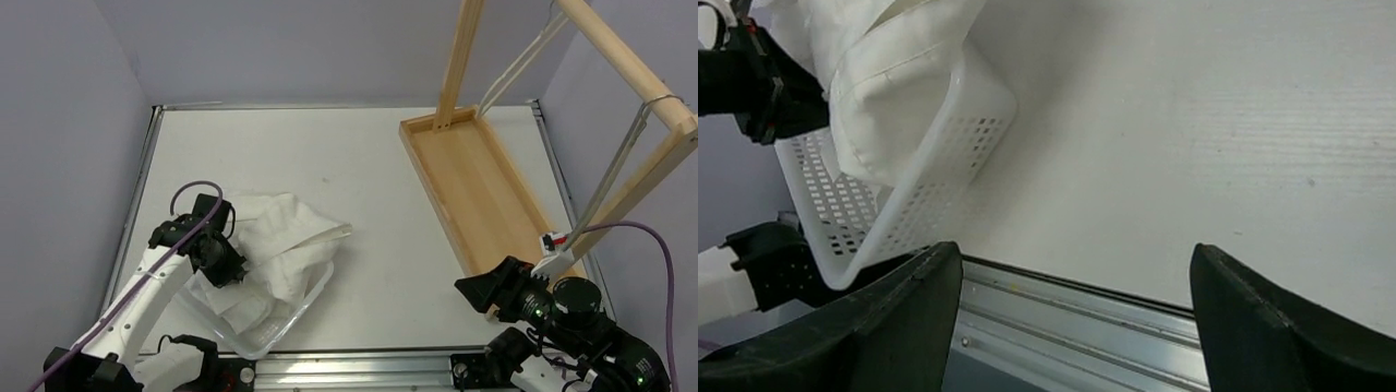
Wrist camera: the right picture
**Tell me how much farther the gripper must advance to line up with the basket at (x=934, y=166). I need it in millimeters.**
207 mm

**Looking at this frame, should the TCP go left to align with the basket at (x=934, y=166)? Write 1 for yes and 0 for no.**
1

